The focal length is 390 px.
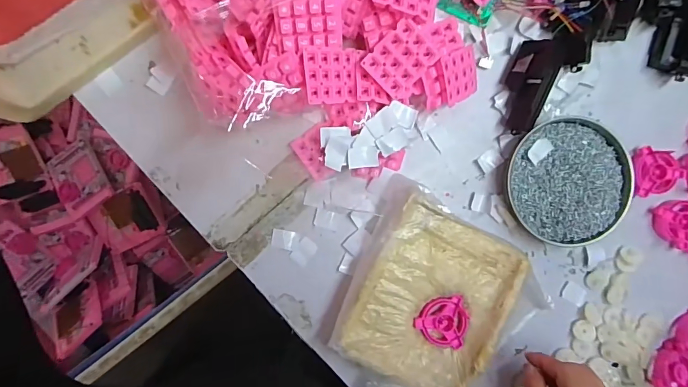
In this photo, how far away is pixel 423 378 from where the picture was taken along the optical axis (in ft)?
1.34

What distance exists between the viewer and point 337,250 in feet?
1.40

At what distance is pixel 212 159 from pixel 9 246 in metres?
0.80

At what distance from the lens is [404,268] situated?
404 millimetres

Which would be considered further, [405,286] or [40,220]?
[40,220]

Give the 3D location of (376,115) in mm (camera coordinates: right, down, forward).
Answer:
(32, -77, 385)

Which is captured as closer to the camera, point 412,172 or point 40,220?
point 412,172

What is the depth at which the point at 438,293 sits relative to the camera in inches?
16.18

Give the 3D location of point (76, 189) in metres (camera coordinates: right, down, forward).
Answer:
(-0.626, -0.009, 0.917)

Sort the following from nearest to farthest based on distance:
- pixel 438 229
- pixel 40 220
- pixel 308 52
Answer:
1. pixel 308 52
2. pixel 438 229
3. pixel 40 220

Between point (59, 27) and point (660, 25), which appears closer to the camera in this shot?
point (59, 27)

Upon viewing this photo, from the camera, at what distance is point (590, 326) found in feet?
1.44

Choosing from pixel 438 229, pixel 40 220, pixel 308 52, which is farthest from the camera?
pixel 40 220

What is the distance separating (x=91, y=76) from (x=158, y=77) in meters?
0.06

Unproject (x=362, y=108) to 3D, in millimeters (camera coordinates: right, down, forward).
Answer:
(19, -85, 391)

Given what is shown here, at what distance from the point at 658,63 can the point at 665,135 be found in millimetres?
81

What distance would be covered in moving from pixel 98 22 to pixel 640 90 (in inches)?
22.68

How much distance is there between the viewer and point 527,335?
0.45m

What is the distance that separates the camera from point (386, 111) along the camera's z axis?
15.16 inches

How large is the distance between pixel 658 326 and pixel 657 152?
19.7 cm

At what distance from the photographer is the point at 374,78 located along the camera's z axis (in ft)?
1.23

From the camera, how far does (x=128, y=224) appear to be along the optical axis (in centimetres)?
94.0

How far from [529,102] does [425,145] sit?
0.372ft
